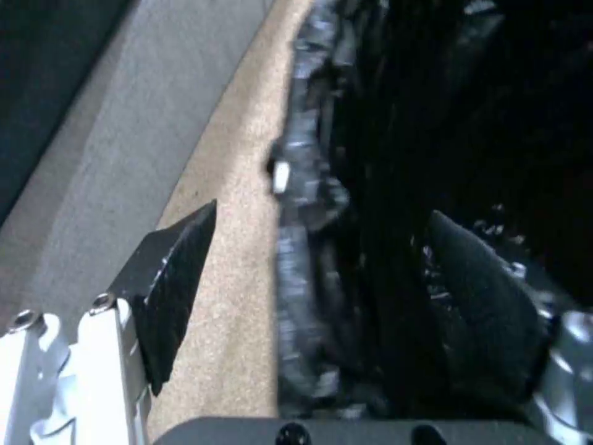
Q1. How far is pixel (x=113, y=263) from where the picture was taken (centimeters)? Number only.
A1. 36.9

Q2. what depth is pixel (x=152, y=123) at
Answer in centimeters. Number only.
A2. 36.4

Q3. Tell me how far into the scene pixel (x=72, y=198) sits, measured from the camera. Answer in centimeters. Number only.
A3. 30.0

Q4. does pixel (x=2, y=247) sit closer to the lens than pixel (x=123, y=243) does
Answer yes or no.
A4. yes

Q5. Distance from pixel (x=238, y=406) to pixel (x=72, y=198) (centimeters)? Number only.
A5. 23.9

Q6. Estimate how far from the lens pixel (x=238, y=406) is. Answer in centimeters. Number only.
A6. 33.6

